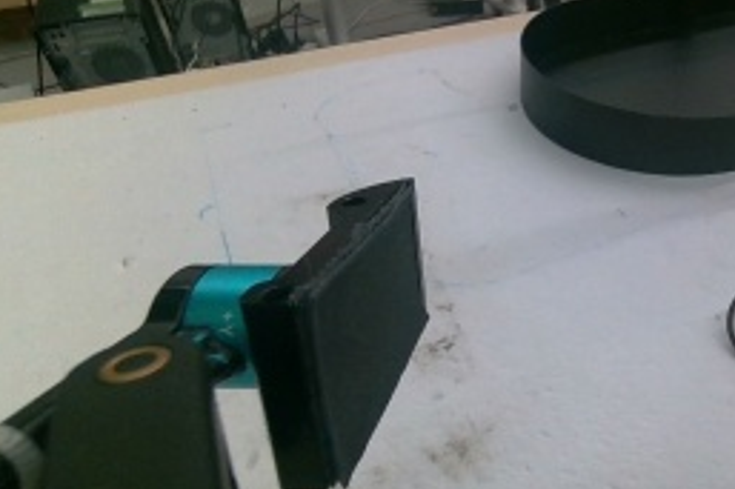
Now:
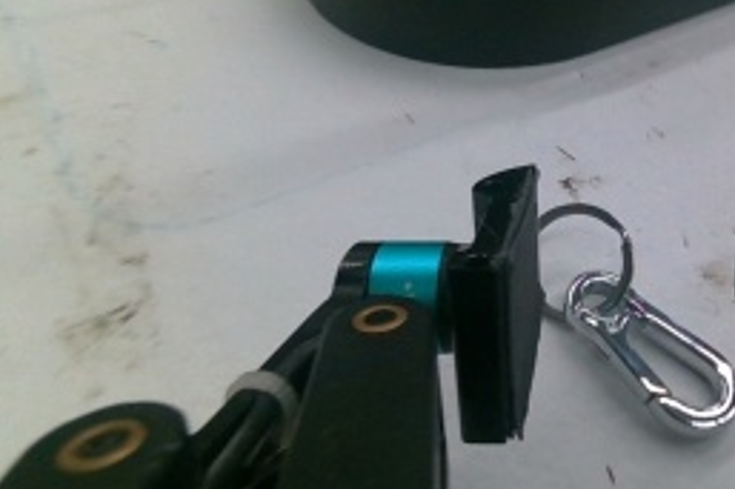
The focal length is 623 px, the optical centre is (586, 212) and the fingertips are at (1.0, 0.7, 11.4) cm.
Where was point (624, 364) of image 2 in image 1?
out of view
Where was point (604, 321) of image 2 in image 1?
out of view
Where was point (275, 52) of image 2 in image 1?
[512, 161]
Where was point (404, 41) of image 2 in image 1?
[609, 153]
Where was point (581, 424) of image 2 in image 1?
out of view
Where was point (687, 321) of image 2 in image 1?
out of view
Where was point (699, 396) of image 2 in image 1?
out of view
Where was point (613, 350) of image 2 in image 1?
out of view
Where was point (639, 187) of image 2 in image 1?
out of view
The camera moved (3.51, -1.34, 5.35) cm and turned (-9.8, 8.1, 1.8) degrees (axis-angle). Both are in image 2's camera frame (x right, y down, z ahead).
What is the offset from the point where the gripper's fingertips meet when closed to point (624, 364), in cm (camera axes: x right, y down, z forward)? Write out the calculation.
In image 1: out of view, so can't triangulate
Estimated depth ≈ 14.3 cm
Right of the camera = (x − centre x) × depth ÷ focal length = (624 − 586) × 14.3 ÷ 623 = 0.9 cm
Down from the camera = (y − centre y) × depth ÷ focal length = (364 − 212) × 14.3 ÷ 623 = 3.5 cm
Offset = (right, down, depth) − fingertips = (0.9, 3.5, 14.3) − (1.0, 0.7, 11.4) = (-0.1, 2.8, 2.9) cm
Between the fingers? no
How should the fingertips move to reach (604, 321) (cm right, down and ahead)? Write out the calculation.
In image 1: out of view, so can't triangulate
Estimated depth ≈ 15.0 cm
Right of the camera = (x − centre x) × depth ÷ focal length = (604 − 586) × 15.0 ÷ 623 = 0.4 cm
Down from the camera = (y − centre y) × depth ÷ focal length = (321 − 212) × 15.0 ÷ 623 = 2.6 cm
Offset = (right, down, depth) − fingertips = (0.4, 2.6, 15.0) − (1.0, 0.7, 11.4) = (-0.6, 1.9, 3.6) cm
Between the fingers? no
